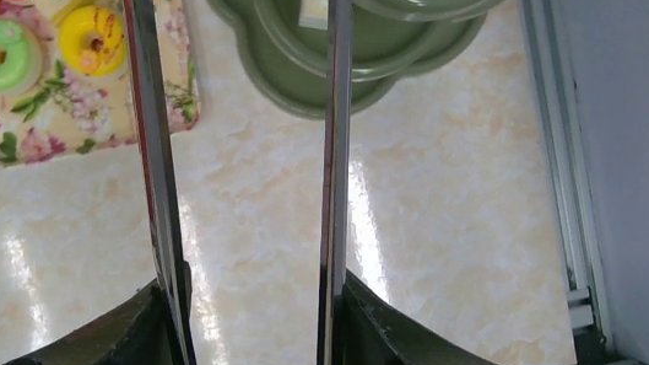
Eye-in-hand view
Operator: To drag the tray at pixel (66, 116) toward the centre of the photo, which way should it be pulled, right or left?
Robot: right
Operator: Which way should I slide the crop box to centre the doughnut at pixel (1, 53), right or left?
Robot: left
Operator: Hooking the doughnut and towing it leftward across the picture would take it which way, away from the centre or toward the centre?
Robot: away from the centre
